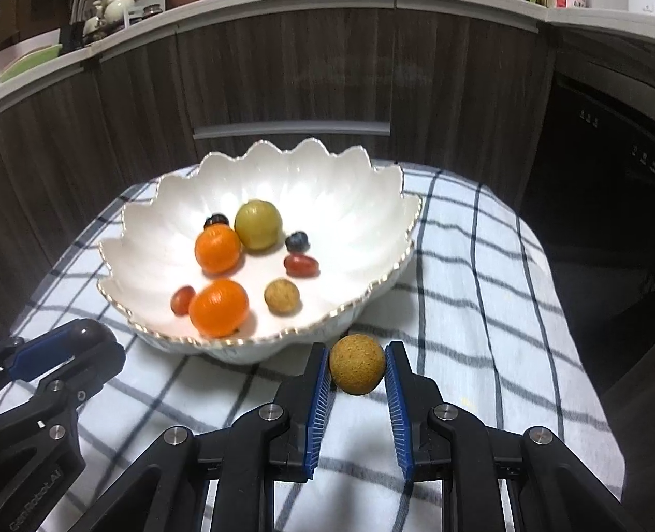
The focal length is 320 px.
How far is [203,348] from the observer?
0.159 meters

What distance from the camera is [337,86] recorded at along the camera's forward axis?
0.706 meters

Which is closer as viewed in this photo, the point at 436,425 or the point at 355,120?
the point at 436,425

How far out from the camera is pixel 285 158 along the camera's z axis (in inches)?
14.12

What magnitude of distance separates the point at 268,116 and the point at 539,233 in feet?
2.553

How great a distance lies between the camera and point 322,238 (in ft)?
1.031

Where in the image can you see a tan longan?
(356, 363)

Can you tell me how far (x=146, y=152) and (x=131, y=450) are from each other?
1.021 metres

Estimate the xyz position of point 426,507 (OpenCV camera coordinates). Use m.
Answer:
(0.051, 0.135, 0.133)

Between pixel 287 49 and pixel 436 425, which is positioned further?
pixel 287 49

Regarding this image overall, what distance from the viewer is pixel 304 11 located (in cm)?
57.9

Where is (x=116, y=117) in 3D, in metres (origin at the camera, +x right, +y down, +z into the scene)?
(-0.731, -0.495, 0.821)

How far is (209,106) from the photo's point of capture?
0.784m

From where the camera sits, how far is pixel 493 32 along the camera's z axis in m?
0.521

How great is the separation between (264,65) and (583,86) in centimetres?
74.0

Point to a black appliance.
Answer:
(637, 168)

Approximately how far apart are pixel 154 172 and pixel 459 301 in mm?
1072

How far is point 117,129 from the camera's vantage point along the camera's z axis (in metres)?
0.854

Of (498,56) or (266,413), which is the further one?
(498,56)

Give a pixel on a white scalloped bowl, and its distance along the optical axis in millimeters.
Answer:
(171, 199), 321 millimeters
